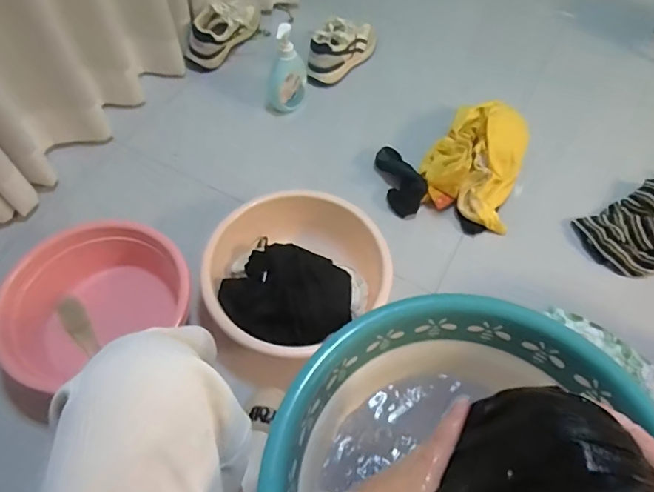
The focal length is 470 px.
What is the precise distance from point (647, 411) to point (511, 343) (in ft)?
0.422

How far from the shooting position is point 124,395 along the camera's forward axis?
0.346 m

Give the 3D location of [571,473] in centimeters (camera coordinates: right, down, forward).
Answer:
(14.8, 13.7, 28.3)

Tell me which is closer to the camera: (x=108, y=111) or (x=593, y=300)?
(x=593, y=300)

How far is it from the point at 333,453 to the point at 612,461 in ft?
0.945

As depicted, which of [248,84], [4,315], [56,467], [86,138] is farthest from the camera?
[248,84]

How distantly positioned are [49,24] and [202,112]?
35.0 centimetres

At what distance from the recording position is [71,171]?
1020 millimetres

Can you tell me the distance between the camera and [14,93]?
3.062 ft

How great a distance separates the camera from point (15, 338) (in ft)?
2.522

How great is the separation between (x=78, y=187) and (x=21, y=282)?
0.307 metres

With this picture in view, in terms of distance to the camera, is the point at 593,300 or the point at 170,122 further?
the point at 170,122

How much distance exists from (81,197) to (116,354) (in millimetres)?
760

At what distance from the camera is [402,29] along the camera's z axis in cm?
180.4

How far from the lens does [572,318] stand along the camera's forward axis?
86.4cm

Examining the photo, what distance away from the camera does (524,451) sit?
0.299 m

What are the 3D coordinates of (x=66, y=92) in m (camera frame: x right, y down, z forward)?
(-0.562, -0.330, 1.014)

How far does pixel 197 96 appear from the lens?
1183 mm

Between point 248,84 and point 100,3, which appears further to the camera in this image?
point 248,84

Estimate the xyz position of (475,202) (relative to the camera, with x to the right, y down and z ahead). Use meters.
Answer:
(0.312, -0.091, 0.986)

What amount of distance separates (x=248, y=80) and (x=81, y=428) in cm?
111.2

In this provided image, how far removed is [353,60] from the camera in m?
1.267

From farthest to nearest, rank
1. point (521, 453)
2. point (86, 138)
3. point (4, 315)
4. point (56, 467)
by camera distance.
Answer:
point (86, 138), point (4, 315), point (56, 467), point (521, 453)
